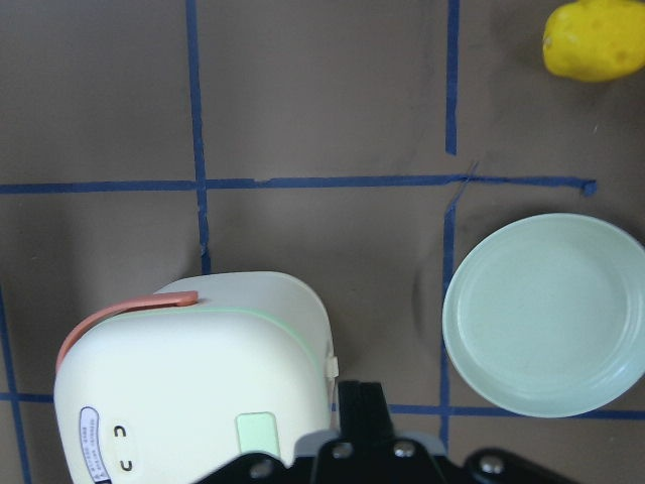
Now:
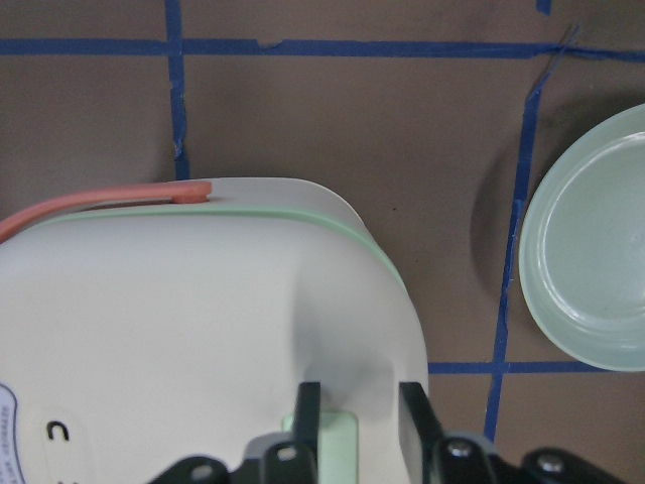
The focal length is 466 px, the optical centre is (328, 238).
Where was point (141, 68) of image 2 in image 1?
[177, 197]
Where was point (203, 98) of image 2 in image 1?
[221, 216]
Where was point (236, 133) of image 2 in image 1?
[245, 240]
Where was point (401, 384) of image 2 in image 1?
on the gripper
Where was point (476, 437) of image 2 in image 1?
on the gripper
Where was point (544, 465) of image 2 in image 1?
on the gripper
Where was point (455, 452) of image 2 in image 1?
on the gripper
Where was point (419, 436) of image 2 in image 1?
on the gripper
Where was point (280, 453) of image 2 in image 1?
on the gripper
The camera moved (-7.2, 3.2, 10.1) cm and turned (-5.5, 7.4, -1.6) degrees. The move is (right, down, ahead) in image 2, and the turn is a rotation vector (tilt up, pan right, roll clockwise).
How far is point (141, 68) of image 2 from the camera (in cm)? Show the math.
Match in image 1: (177, 197)
Lens distortion: small
With the camera's turn undone = (177, 197) rotated by (5.5, -7.4, 1.6) degrees = (106, 143)
Shift in y = 143 − 68 = 75 px
Pixels from centre = 143 − 238 = -95 px
Depth = (focal length × move down − pixels from centre × move ahead) ÷ shift = (466 × 3.2 − (-95) × 10.1) ÷ 75 = (1491.2 − (-959.5)) ÷ 75 = 2450.7 ÷ 75 = 32.7 cm
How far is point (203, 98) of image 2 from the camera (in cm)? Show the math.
Match in image 1: (221, 216)
Lens distortion: small
With the camera's turn undone = (221, 216) rotated by (5.5, -7.4, 1.6) degrees = (155, 165)
Shift in y = 165 − 98 = 67 px
Pixels from centre = 165 − 238 = -73 px
Depth = (focal length × move down − pixels from centre × move ahead) ÷ shift = (466 × 3.2 − (-73) × 10.1) ÷ 67 = (1491.2 − (-737.3)) ÷ 67 = 2228.5 ÷ 67 = 33.3 cm
